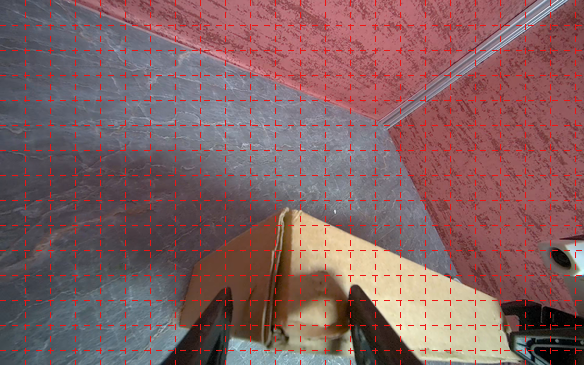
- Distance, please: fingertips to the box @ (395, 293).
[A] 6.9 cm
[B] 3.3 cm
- A
